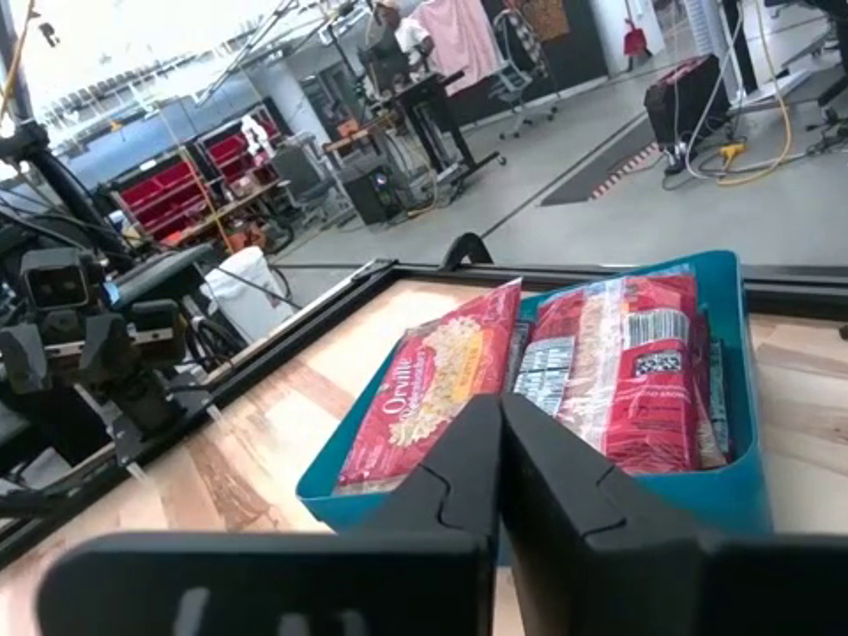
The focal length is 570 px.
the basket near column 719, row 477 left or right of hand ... Right.
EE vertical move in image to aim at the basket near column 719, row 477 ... Down.
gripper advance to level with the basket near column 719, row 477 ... 9.4 cm.
